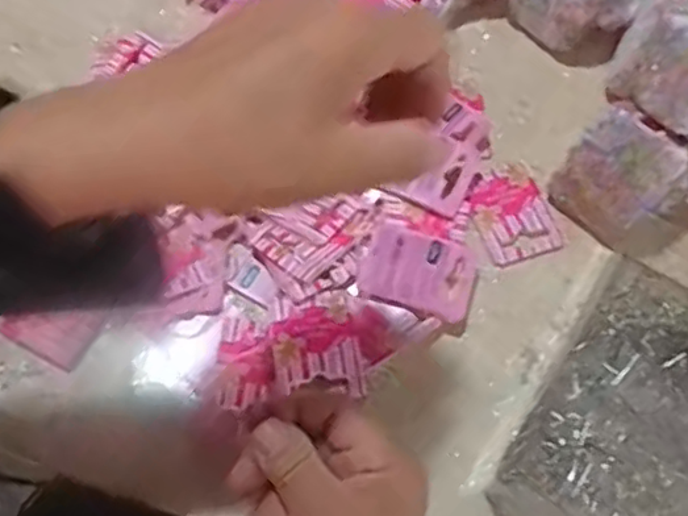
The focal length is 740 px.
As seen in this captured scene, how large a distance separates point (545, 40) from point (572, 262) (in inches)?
6.12

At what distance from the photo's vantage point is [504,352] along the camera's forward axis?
0.413 metres

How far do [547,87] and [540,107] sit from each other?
0.55 inches

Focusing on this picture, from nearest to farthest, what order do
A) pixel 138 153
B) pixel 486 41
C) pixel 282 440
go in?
pixel 138 153
pixel 282 440
pixel 486 41

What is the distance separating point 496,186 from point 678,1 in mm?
145

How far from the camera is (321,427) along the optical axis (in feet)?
1.066

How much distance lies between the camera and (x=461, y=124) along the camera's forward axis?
0.452m

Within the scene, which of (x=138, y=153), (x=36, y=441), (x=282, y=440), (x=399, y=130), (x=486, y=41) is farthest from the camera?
(x=486, y=41)

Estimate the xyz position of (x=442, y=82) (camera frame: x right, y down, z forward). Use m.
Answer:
(0.034, -0.061, 0.259)

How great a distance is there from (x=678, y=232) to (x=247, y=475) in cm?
29.6

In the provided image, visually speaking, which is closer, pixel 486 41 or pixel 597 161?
pixel 597 161

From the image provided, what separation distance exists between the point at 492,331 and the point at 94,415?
22.3 centimetres

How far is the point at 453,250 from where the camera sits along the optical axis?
16.65 inches

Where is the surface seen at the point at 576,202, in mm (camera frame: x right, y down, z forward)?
(133, -32, 434)

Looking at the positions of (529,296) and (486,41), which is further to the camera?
(486,41)

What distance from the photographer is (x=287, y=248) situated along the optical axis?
41.4cm

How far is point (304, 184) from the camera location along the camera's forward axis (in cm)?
22.9

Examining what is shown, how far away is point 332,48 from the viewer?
22.3 cm

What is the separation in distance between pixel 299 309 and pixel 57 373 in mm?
137

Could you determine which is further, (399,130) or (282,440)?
(282,440)

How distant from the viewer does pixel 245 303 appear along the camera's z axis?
1.379 feet

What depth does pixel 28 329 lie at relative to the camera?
0.400 metres

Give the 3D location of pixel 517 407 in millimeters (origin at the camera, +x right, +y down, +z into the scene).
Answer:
(92, 79, 398)
